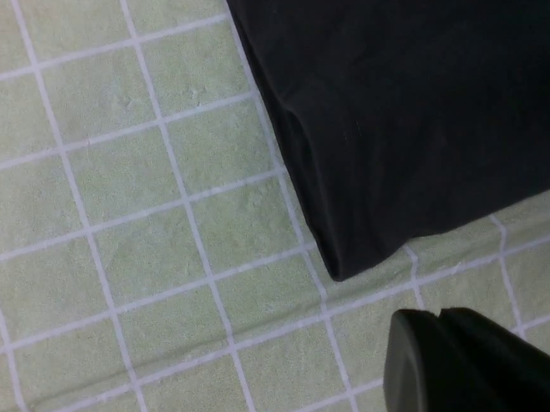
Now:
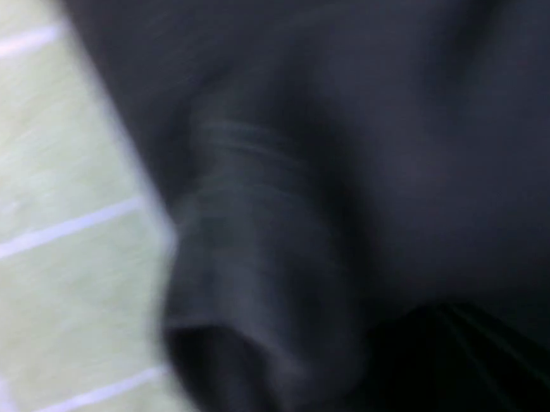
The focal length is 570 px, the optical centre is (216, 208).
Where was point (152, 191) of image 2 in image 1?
[258, 85]
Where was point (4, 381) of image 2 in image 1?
[186, 174]
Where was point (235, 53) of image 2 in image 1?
[296, 25]
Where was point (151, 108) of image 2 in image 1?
[260, 47]
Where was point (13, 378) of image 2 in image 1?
[190, 173]
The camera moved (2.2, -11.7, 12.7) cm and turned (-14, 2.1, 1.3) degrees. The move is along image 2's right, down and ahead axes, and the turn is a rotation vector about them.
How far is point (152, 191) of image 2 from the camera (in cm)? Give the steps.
Same point in image 1: (258, 85)
Lens distortion: small
Corrected for the turn = (258, 85) rotated by (14, -2.1, -1.3) degrees = (235, -73)
Shift in y = -73 - 191 = -264 px
Pixels from centre = -73 - 208 = -281 px
Depth = (focal length * move down - pixels from centre * move ahead) / shift = (570 * (-11.7) - (-281) * 12.7) / (-264) = (-6669 - (-3568.7)) / (-264) = -3100.3 / (-264) = 11.7 cm
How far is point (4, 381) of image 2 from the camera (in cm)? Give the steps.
Same point in image 1: (186, 174)
Lens distortion: small
Corrected for the turn = (186, 174) rotated by (14, -2.1, -1.3) degrees = (161, 30)
Shift in y = 30 - 381 = -351 px
Pixels from centre = 30 - 208 = -178 px
Depth = (focal length * move down - pixels from centre * move ahead) / shift = (570 * (-11.7) - (-178) * 12.7) / (-351) = (-6669 - (-2260.6)) / (-351) = -4408.4 / (-351) = 12.6 cm
